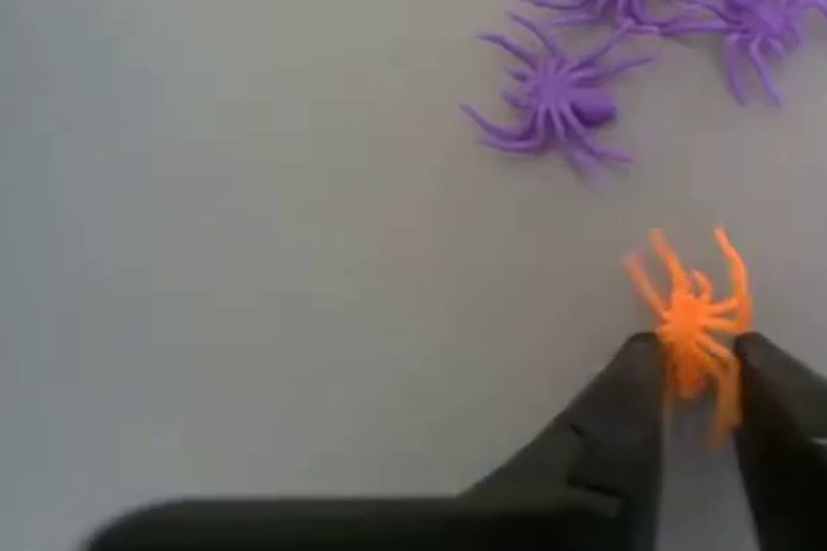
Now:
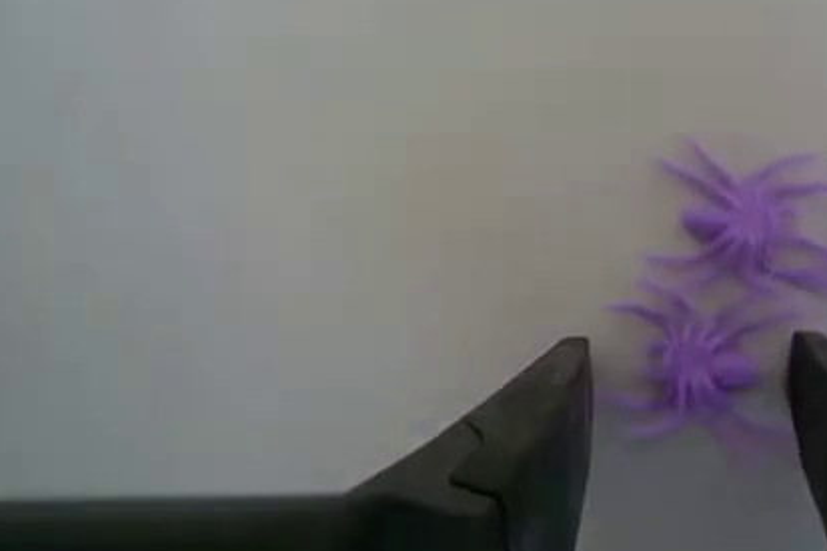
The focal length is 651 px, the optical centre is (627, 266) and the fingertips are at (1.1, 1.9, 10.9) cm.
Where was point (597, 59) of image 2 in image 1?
out of view
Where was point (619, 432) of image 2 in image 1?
[485, 148]
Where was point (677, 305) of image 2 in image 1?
[546, 43]
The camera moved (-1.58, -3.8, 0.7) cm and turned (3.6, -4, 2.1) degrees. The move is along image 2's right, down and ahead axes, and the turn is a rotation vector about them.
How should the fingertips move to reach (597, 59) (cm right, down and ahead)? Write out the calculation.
Same point in image 1: out of view, so can't triangulate
Depth ≈ 12.1 cm
Right of the camera = (x − centre x) × depth ÷ focal length = (597 − 627) × 12.1 ÷ 651 = -0.6 cm
Down from the camera = (y − centre y) × depth ÷ focal length = (59 − 266) × 12.1 ÷ 651 = -3.8 cm
Offset = (right, down, depth) − fingertips = (-0.6, -3.8, 12.1) − (1.1, 1.9, 10.9) = (-1.7, -5.7, 1.2) cm
Between the fingers? no
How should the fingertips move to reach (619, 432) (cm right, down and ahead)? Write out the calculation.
Same point in image 1: (485, 148)
Lens distortion: small
Corrected for the turn = (485, 148) rotated by (-3.6, 4, -2.1) degrees = (530, 195)
Disparity in y = 195 − 432 = -237 px
Pixels from centre = 195 − 266 = -71 px
Depth = (focal length × move down − pixels from centre × move ahead) ÷ disparity = (651 × (-3.8) − (-71) × 0.7) ÷ (-237) = (-2473.8 − (-49.7)) ÷ (-237) = -2424.1 ÷ (-237) = 10.2 cm
Right of the camera = (x − centre x) × depth ÷ focal length = (619 − 627) × 10.2 ÷ 651 = -0.1 cm
Down from the camera = (y − centre y) × depth ÷ focal length = (432 − 266) × 10.2 ÷ 651 = 2.6 cm
Offset = (right, down, depth) − fingertips = (-0.1, 2.6, 10.2) − (1.1, 1.9, 10.9) = (-1.2, 0.7, -0.7) cm
Between the fingers? yes
